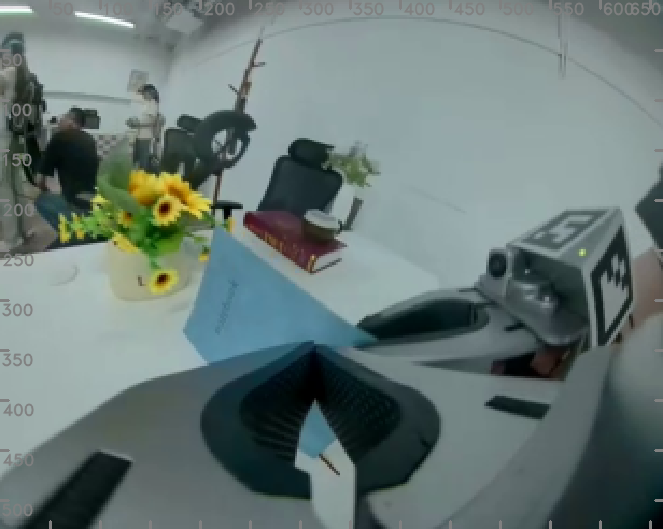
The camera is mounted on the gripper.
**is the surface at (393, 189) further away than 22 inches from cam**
Yep

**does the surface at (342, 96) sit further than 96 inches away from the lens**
Nope

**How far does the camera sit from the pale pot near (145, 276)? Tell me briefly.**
The pale pot near (145, 276) sits about 7.7 inches away.

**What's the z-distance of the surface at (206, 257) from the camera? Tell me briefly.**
Its depth is about 11.2 inches.

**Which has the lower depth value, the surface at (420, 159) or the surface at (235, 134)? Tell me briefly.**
It's the surface at (235, 134).

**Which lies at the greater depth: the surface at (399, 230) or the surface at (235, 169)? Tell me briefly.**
That's the surface at (235, 169).

